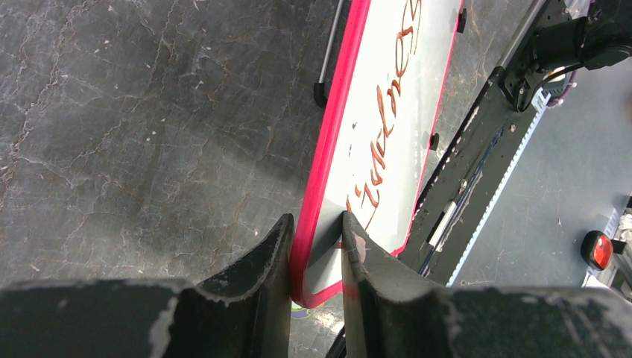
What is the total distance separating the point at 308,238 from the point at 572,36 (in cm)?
52.3

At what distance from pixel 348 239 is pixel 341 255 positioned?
0.027 meters

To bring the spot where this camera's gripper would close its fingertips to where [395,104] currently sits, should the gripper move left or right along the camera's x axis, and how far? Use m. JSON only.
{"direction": "right", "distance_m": 0.046}

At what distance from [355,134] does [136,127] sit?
0.218 meters

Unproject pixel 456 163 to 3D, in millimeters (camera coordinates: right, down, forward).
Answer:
(188, -23, 447)

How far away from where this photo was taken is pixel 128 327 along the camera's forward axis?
0.102 feet

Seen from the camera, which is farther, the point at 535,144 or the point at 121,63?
the point at 535,144

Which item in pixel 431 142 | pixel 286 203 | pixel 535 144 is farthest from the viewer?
pixel 535 144

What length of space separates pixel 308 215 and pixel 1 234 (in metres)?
0.264

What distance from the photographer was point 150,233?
0.922 feet

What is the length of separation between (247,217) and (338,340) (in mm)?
193

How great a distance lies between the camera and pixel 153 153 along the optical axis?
0.277m

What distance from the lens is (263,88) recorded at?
31.4 cm

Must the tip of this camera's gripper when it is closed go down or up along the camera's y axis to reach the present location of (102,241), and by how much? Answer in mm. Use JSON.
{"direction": "down", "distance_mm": 32}

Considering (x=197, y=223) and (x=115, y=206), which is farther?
(x=197, y=223)

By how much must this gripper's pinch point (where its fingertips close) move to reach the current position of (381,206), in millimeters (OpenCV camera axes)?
(43, -1, 66)

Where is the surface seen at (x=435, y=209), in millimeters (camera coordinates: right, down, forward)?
(156, 41, 438)

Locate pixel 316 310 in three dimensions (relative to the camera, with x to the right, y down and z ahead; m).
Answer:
(-0.005, 0.148, 0.366)

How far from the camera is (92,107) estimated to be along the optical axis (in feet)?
0.833

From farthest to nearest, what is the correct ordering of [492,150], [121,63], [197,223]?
[492,150] → [197,223] → [121,63]

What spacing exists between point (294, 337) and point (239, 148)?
0.707 ft

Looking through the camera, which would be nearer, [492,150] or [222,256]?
[222,256]

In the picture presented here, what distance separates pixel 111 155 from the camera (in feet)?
0.860

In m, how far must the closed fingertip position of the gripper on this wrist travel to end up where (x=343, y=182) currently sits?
0.027

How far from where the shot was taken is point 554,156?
1.830 ft

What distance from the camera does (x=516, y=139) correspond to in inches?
19.67

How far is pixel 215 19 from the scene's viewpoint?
289mm
